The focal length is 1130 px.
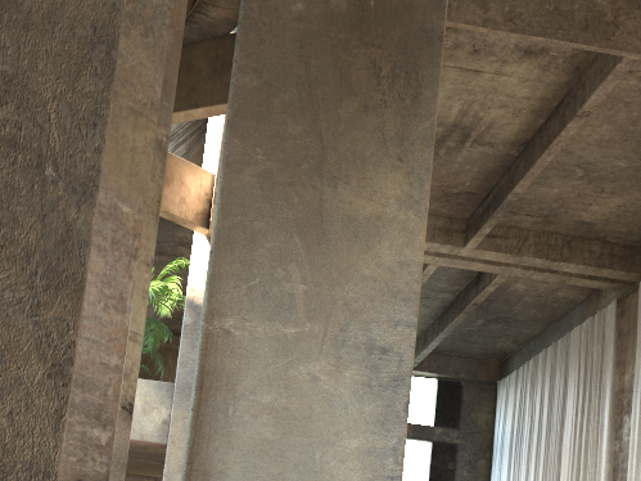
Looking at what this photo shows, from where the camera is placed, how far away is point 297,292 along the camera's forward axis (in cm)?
582

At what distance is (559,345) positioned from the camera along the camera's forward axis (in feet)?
84.4

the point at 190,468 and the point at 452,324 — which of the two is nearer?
the point at 190,468

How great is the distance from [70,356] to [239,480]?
3.46 metres

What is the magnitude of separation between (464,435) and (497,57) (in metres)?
15.9

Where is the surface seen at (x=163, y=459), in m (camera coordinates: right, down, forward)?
(-2.44, 3.36, 17.27)

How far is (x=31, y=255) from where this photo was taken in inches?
82.4

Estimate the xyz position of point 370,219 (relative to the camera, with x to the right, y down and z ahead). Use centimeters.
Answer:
(26, -10, 601)

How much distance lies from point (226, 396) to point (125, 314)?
799 mm

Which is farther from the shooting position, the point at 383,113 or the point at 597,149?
the point at 597,149

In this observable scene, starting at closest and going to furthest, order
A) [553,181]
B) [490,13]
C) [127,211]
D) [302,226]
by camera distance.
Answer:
1. [127,211]
2. [302,226]
3. [490,13]
4. [553,181]

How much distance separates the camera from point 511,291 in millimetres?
25191

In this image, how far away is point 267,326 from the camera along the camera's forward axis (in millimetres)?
5736

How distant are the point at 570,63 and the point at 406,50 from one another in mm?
10355

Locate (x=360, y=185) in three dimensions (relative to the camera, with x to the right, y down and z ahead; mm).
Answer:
(205, -272, 6060)

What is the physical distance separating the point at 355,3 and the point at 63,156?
14.4ft

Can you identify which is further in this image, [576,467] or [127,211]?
[576,467]

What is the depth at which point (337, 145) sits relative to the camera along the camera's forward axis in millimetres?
6114

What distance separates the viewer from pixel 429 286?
25.4m

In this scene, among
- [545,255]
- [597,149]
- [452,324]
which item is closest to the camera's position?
[597,149]

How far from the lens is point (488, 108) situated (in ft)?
57.7

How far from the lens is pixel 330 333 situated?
18.9 feet

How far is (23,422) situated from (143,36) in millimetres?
3623
